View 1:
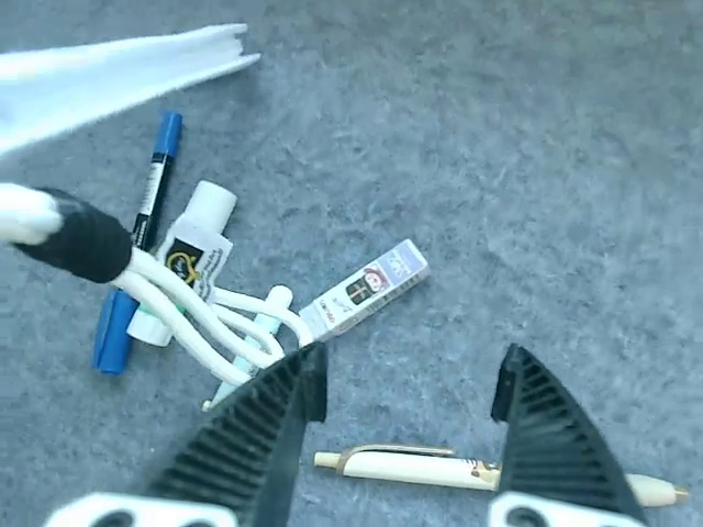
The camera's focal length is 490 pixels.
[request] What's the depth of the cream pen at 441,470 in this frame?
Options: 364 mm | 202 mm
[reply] 202 mm
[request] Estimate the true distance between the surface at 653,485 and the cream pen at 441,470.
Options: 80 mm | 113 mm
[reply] 80 mm
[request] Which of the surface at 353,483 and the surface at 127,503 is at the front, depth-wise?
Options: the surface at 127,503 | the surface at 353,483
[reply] the surface at 127,503
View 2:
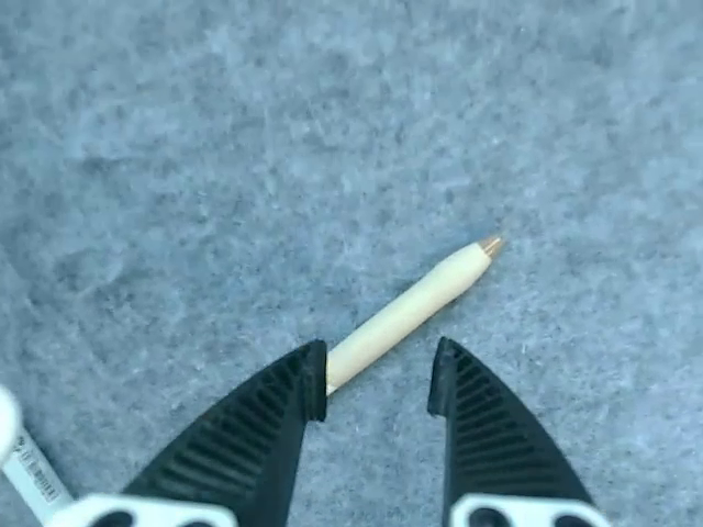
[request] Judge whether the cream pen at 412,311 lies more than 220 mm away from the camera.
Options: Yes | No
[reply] No
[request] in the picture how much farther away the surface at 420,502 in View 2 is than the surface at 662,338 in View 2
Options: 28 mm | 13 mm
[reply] 28 mm
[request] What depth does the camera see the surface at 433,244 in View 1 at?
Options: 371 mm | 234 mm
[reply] 234 mm
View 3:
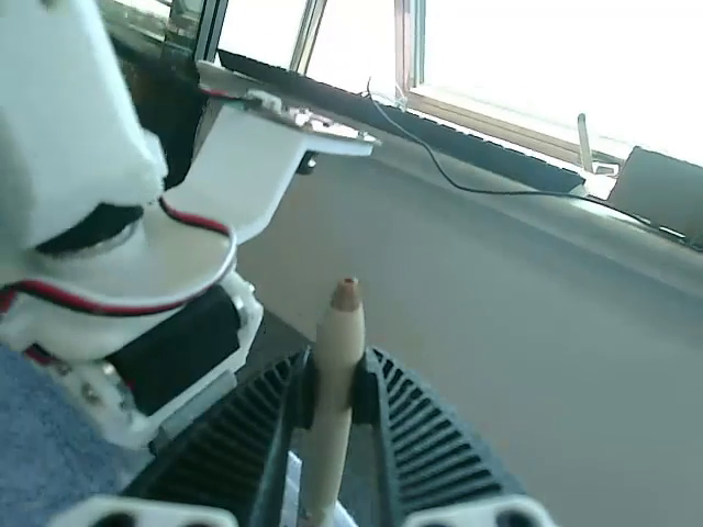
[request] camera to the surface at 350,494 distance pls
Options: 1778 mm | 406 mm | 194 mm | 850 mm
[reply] 406 mm
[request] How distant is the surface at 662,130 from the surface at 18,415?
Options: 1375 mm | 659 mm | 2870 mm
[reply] 659 mm
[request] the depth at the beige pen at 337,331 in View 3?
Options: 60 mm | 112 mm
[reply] 112 mm
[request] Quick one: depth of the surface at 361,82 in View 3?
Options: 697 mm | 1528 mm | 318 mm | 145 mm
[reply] 697 mm
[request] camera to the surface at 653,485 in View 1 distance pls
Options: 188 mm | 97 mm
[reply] 188 mm
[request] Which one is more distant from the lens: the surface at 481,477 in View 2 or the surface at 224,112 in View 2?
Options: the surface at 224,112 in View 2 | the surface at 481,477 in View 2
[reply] the surface at 224,112 in View 2
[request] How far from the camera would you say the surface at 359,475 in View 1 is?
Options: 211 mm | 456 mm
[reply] 211 mm
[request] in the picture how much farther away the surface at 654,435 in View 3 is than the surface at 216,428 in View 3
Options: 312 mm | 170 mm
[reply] 312 mm
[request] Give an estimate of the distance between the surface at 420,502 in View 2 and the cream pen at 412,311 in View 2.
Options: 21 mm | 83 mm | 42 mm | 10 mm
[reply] 83 mm
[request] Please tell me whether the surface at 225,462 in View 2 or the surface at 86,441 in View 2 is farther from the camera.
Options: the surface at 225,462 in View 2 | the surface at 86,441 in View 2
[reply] the surface at 86,441 in View 2
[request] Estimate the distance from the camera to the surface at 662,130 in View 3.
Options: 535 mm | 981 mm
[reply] 535 mm
